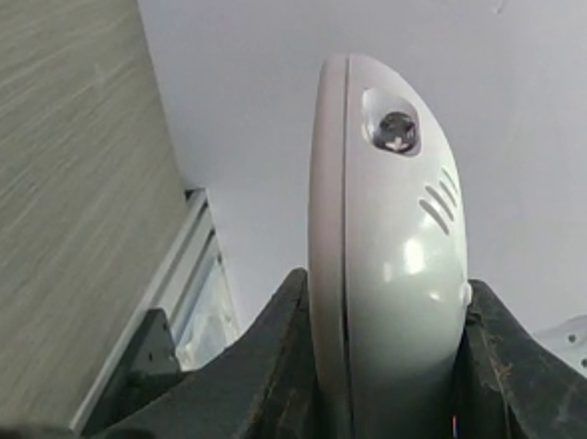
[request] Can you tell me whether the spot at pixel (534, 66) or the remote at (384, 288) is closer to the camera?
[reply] Looking at the spot at pixel (534, 66) and the remote at (384, 288), the camera sits closer to the remote at (384, 288).
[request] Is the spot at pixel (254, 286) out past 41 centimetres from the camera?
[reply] Yes.
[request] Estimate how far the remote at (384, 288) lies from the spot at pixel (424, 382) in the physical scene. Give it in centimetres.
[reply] Measured in 3D, the distance from the spot at pixel (424, 382) to the remote at (384, 288) is 1.5 centimetres.
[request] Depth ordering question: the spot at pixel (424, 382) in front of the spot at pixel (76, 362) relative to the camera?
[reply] Yes.
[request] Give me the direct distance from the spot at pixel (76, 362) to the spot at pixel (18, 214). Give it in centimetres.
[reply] distance from the spot at pixel (76, 362) to the spot at pixel (18, 214) is roughly 9.6 centimetres
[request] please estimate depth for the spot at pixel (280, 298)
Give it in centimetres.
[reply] The distance between the camera and the spot at pixel (280, 298) comes out to 13.0 centimetres.
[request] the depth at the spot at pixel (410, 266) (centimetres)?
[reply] The spot at pixel (410, 266) appears at a camera distance of 9.2 centimetres.
